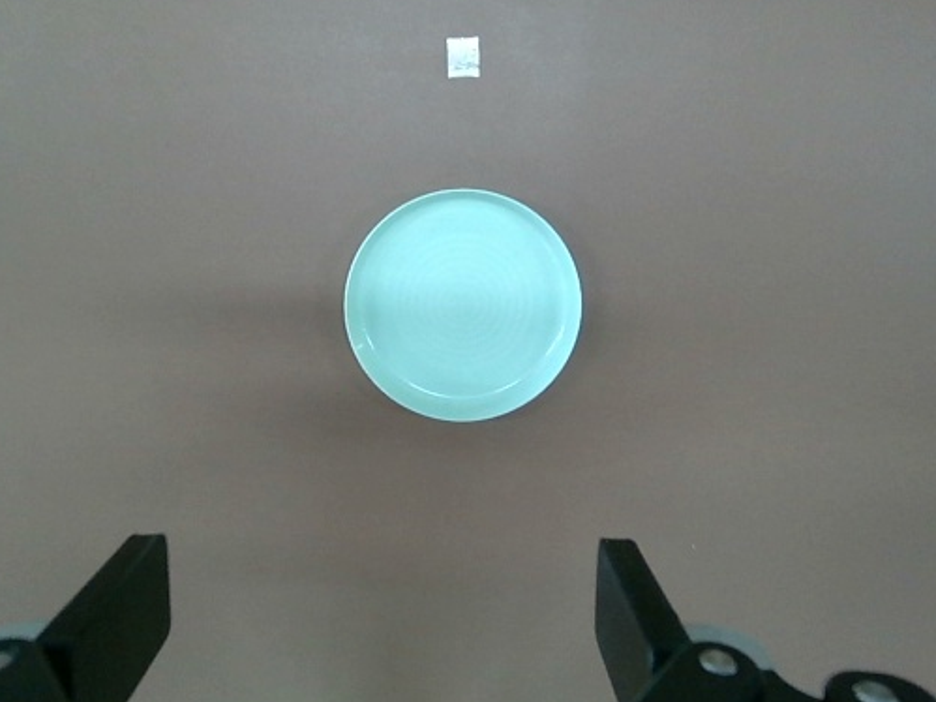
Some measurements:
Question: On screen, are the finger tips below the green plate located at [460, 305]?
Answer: yes

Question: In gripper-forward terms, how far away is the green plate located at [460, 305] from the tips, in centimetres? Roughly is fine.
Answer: 42

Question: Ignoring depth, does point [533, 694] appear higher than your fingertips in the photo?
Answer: no

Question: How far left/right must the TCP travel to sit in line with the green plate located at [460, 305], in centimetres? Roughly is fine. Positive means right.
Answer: 3

